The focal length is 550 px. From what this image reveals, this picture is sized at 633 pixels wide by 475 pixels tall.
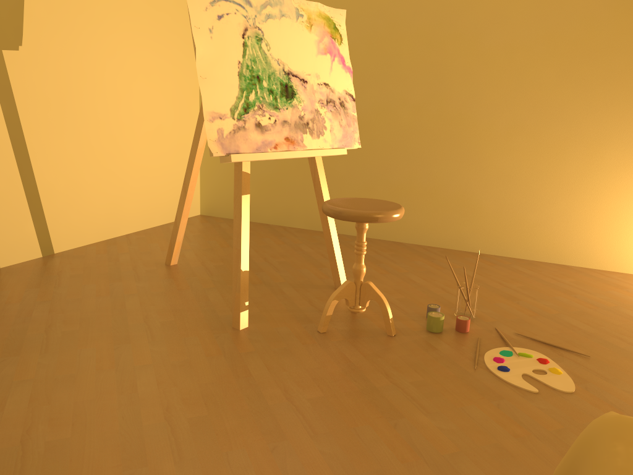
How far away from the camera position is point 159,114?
407 cm

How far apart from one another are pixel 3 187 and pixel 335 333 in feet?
6.63

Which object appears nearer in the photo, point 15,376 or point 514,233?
point 15,376

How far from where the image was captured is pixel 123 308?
99.4 inches

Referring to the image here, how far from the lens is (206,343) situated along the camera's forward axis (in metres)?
2.20

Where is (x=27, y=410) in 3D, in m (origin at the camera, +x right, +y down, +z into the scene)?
(-0.89, 0.53, 1.68)

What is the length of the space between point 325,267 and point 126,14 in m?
2.15

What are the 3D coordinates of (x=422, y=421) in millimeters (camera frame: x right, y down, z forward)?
(331, 575, 1713)

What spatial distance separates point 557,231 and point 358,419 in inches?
96.2

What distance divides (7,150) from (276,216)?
1995mm

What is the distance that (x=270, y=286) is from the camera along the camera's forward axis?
9.58ft

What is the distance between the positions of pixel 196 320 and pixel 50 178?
5.00ft

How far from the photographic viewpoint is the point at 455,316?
2.61 metres

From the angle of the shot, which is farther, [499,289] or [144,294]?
[499,289]

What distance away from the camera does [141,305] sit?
8.47ft

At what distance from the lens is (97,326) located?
2.32 m

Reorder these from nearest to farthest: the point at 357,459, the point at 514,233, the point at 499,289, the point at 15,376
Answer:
1. the point at 357,459
2. the point at 15,376
3. the point at 499,289
4. the point at 514,233

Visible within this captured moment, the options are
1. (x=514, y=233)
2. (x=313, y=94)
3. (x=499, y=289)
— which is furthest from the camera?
(x=514, y=233)

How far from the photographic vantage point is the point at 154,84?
13.1 feet

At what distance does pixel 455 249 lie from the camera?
388 centimetres

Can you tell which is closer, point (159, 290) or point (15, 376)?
point (15, 376)

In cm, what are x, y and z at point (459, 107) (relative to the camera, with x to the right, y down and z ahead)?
(96, -87, 368)

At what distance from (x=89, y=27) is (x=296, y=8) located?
5.06 feet
